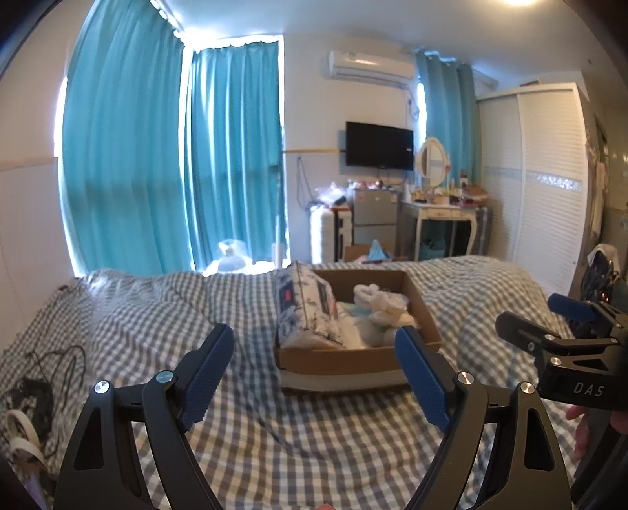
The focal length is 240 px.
more distant of pixel x=356, y=275 / pixel x=269, y=404:
Pixel x=356, y=275.
front-most of pixel x=132, y=370, pixel x=428, y=111:
Pixel x=132, y=370.
pixel x=428, y=111 ↔ pixel x=269, y=404 distance:
2.77 m.
sensor-to-pixel x=333, y=239 distance:
1.96 m.
camera-to-pixel x=319, y=243 distance:
2.01 m.
pixel x=193, y=184 depth (from camera):
2.00 m.
